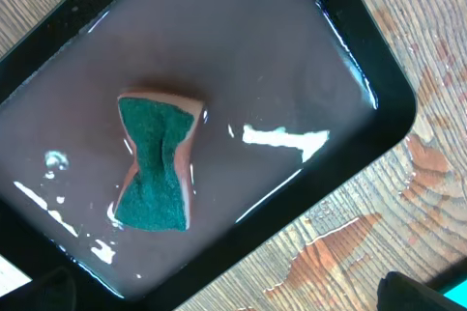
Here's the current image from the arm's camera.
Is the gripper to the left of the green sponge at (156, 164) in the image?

No.

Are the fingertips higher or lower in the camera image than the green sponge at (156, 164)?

Lower.

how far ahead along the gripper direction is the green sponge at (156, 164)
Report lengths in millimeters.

120

